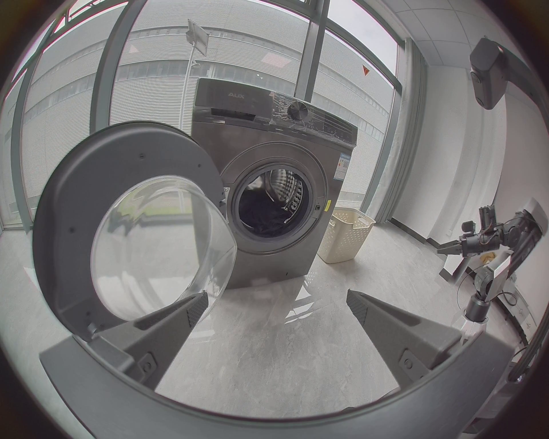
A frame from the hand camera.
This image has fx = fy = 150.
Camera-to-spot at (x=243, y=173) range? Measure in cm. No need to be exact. 44
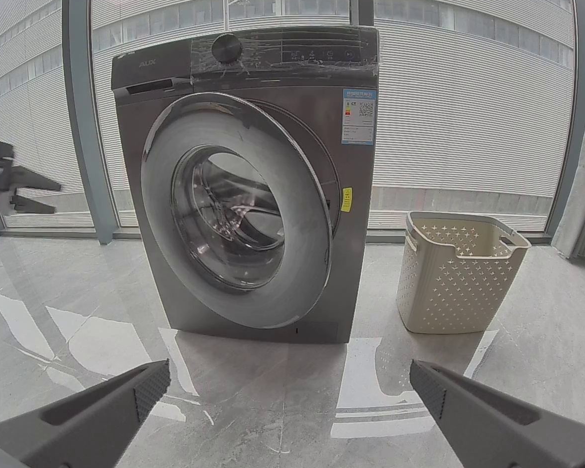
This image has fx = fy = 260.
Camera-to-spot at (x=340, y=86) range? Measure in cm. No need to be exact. 46
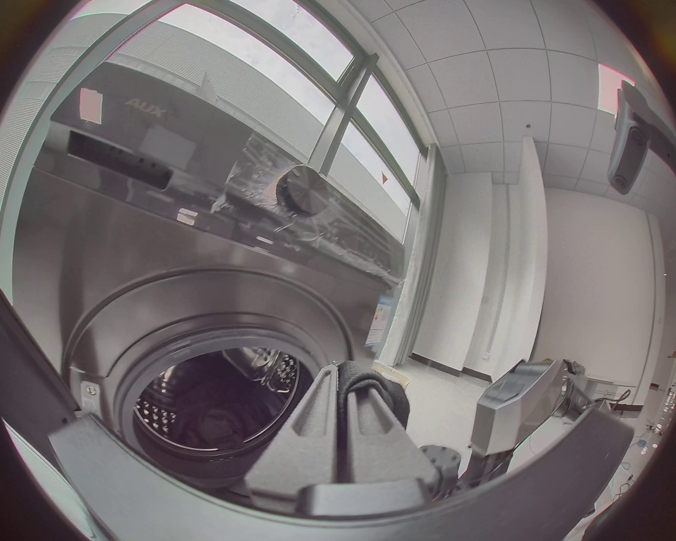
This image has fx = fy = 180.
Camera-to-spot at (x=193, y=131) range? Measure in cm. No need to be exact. 11
